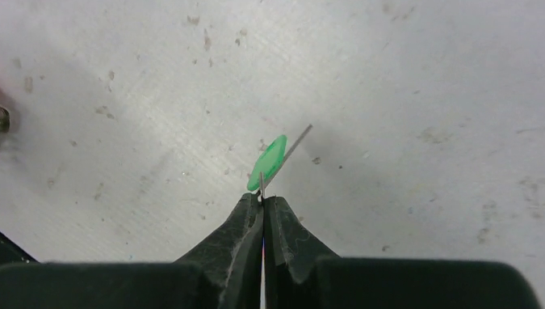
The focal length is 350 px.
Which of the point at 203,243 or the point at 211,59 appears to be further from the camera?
the point at 211,59

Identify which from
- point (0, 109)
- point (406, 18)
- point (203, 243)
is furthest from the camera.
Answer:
point (0, 109)

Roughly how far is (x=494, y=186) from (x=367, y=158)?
85 mm

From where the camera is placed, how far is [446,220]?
0.235 meters

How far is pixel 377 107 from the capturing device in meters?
0.229

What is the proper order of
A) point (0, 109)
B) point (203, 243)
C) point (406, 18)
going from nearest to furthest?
point (203, 243), point (406, 18), point (0, 109)

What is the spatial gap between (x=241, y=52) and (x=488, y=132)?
169mm

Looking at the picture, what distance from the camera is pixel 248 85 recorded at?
234 millimetres

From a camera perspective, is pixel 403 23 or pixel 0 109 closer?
pixel 403 23

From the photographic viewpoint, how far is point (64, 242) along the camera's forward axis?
0.260m

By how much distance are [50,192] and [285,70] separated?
0.193 m

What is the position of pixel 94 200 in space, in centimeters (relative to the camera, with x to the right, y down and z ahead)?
(-13.0, 3.3, 25.3)

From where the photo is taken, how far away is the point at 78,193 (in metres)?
0.254

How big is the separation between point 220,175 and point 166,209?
0.154 feet

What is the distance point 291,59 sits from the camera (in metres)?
0.229

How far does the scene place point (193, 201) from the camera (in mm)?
248

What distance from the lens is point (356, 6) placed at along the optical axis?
222 mm

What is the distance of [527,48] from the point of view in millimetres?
217

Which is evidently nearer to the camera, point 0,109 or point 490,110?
point 490,110

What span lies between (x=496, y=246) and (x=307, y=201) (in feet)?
0.431

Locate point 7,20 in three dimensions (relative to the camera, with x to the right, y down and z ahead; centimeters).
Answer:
(-18.5, -9.3, 24.1)

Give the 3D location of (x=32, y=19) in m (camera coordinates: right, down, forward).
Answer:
(-0.166, -0.094, 0.239)

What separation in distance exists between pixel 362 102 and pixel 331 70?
2.9cm
